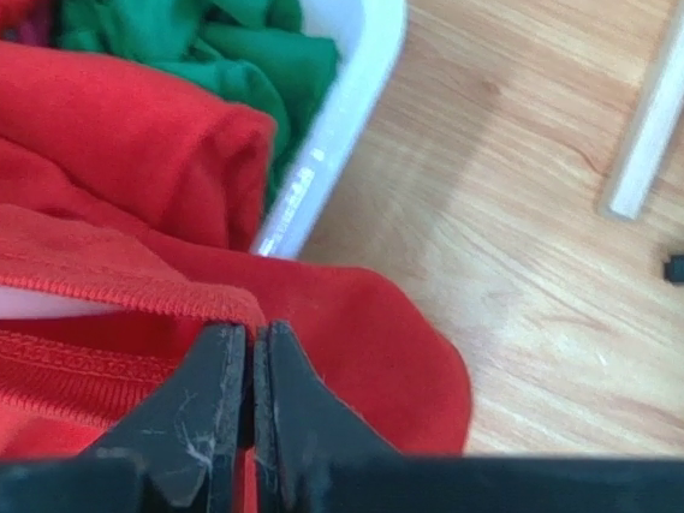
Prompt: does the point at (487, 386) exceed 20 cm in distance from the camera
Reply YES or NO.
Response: YES

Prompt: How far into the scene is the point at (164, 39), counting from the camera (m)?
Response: 0.253 m

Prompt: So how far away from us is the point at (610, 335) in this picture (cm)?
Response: 35.0 cm

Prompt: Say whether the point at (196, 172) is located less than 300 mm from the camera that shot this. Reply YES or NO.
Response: YES

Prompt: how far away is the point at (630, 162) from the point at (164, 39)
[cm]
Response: 19.4 cm

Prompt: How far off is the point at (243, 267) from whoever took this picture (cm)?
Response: 24.5 cm

